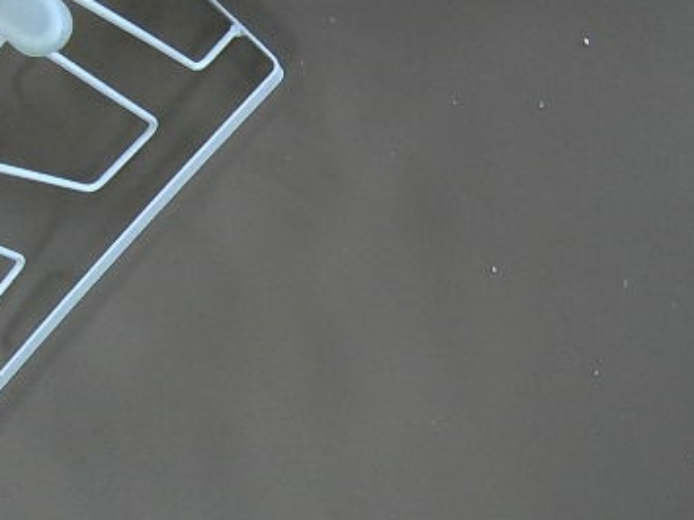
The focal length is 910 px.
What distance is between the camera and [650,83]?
0.410 m

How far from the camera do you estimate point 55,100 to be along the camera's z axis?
0.435 meters

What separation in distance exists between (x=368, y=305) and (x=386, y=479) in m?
0.081

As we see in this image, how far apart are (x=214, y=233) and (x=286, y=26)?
0.100 m

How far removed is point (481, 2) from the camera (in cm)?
41.9

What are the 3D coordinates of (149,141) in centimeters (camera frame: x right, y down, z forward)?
(-9.0, -5.4, 42.9)

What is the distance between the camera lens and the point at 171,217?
42.7 cm

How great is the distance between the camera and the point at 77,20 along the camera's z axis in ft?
1.428

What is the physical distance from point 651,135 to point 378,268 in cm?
13.8

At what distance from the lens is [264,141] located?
425 millimetres

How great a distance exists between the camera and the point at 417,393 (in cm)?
41.2

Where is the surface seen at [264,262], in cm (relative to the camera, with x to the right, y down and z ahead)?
(-3.8, 0.2, 42.2)

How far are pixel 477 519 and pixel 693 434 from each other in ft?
0.345

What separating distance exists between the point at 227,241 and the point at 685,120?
215mm

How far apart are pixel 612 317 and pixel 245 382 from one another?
17.1 centimetres

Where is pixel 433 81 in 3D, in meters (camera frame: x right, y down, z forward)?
(0.039, -0.081, 0.419)

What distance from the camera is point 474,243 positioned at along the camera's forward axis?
1.357 feet

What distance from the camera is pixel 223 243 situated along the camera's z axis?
1.392 feet
